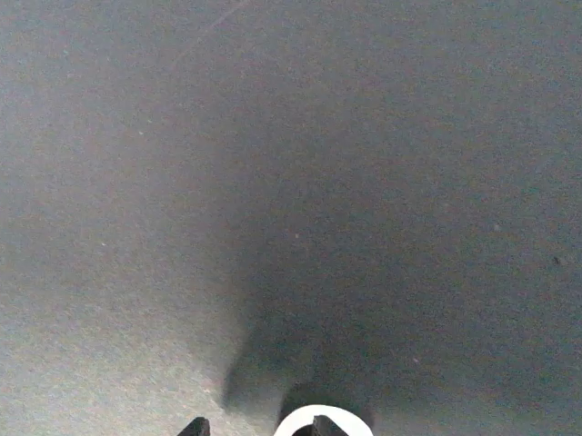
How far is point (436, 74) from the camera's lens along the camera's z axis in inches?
4.50

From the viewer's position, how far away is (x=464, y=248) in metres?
0.112

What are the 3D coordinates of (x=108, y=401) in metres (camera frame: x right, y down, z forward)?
(-0.060, 0.061, 0.123)

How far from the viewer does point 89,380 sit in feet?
0.408

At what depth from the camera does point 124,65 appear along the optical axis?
0.416 feet

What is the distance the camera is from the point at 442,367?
0.111 metres

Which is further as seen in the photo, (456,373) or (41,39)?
(41,39)

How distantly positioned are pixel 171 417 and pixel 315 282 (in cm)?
6.3

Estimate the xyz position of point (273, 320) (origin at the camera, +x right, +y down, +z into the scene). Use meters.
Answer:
(-0.006, 0.031, 0.118)

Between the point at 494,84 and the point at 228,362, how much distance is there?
0.110 meters

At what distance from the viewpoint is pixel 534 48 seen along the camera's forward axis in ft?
0.365

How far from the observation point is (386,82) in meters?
0.116

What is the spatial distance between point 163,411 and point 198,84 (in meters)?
0.105

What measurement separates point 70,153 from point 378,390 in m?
0.124

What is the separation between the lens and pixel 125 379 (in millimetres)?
123

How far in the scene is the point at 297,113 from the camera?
11.9 centimetres

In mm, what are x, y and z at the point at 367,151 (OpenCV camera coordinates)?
(22, -19, 116)

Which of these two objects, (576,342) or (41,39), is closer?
(576,342)

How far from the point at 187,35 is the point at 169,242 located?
6.7cm

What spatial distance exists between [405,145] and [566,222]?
0.045m
